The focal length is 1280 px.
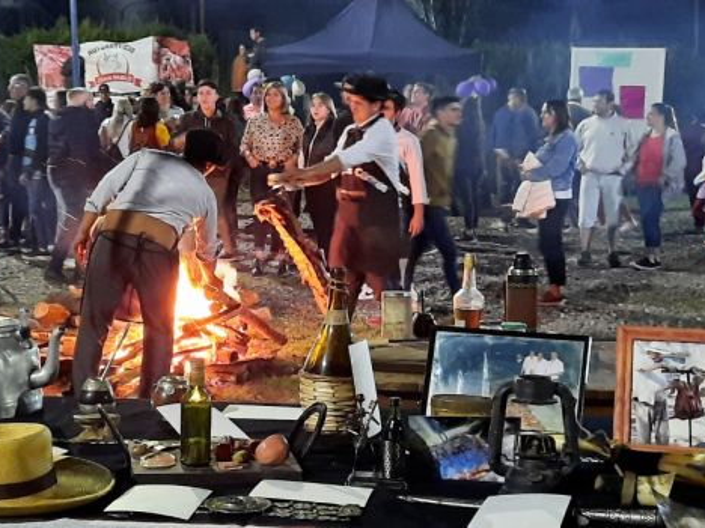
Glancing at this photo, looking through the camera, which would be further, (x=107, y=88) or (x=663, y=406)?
(x=107, y=88)

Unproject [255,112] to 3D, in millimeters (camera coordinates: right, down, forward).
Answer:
(-700, -1096, 9219)

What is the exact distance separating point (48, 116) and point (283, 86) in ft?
5.63

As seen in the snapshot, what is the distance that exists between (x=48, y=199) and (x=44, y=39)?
1199mm

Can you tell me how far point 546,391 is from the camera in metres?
2.18

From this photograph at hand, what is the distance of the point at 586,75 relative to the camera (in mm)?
9331

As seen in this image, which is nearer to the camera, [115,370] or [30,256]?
[115,370]

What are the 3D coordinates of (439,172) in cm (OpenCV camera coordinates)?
(55, -59, 825)

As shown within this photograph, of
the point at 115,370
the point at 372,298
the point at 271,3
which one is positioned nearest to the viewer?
the point at 115,370

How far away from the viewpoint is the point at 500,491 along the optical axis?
87.8 inches

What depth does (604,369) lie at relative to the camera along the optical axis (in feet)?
11.9

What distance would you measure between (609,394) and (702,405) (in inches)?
36.1

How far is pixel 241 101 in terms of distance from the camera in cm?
939

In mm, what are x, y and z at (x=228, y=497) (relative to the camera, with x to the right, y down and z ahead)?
(-210, 396, 2166)

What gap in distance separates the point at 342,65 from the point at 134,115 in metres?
1.51

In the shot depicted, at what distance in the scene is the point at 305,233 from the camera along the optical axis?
812 centimetres

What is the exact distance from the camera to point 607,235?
31.0 feet

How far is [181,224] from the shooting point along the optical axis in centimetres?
522

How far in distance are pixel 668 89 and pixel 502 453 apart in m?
8.16

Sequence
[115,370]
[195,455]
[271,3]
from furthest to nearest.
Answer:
[271,3] > [115,370] > [195,455]

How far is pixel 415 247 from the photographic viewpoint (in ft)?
26.2

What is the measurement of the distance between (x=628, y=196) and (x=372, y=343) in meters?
5.91

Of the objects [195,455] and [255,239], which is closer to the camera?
[195,455]
